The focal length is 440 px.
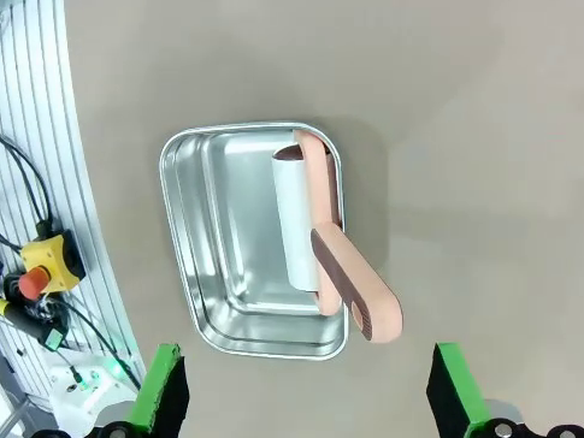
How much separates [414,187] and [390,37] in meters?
0.11

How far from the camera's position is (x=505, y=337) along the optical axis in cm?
34.7

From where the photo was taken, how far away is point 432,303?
1.153 feet

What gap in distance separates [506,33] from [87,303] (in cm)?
68.0

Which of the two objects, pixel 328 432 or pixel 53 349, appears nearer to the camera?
pixel 328 432

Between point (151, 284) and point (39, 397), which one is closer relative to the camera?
point (151, 284)

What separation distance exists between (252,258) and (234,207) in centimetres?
4.7

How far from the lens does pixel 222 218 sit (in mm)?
363

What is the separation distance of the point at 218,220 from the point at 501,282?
0.24 meters

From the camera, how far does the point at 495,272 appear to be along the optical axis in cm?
32.8

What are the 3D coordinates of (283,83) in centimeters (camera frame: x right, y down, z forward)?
(-0.7, -10.0, 31.4)

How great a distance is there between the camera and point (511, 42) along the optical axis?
263mm

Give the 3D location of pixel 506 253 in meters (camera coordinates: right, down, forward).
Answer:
(0.171, 0.026, 0.320)

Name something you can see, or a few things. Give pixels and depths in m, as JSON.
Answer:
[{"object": "pink-handled roller", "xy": [352, 280], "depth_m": 0.208}]

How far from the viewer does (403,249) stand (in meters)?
0.34

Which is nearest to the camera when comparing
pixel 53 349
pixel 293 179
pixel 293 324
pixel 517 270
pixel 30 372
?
pixel 293 179

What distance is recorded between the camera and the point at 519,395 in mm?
365

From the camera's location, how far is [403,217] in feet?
1.08
